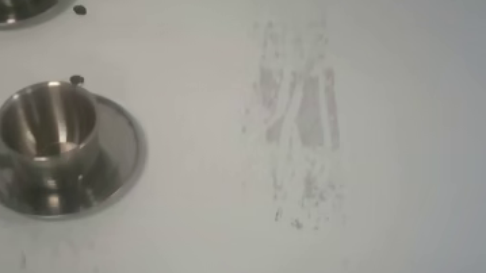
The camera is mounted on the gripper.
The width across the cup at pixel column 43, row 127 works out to 6 cm.
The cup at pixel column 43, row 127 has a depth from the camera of 47 cm.
